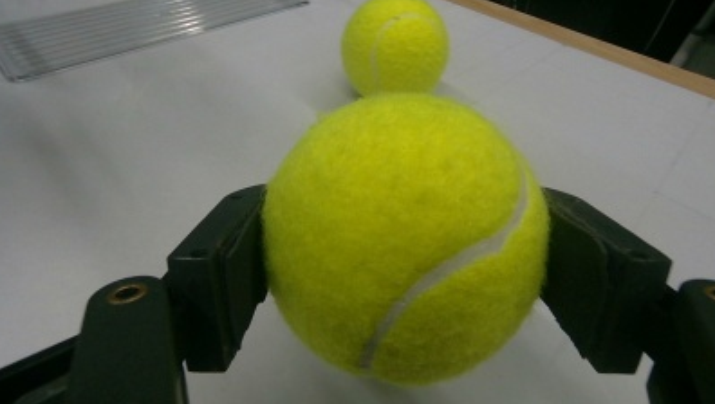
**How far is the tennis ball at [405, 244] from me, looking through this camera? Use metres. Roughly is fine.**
0.06 meters

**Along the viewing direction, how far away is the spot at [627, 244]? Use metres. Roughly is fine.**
0.07 meters

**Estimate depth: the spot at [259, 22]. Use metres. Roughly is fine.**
0.34 meters

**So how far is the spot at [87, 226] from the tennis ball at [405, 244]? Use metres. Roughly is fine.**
0.17 meters

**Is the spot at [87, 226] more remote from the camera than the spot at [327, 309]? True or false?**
true

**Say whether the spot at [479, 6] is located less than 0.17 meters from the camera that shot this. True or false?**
false

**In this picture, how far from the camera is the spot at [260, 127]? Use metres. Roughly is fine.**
0.23 meters

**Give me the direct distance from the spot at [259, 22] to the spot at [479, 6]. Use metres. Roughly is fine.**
0.24 meters

